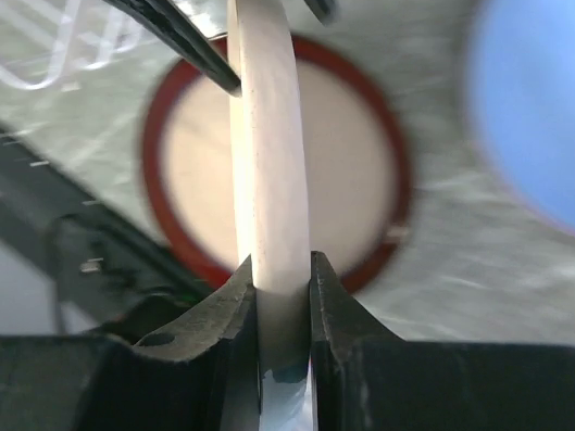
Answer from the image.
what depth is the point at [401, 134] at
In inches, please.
10.6 in
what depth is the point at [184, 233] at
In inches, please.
13.6 in
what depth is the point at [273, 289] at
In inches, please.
4.2 in
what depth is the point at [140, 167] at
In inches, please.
13.1 in
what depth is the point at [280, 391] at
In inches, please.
4.5 in
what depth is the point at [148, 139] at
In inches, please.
12.6 in
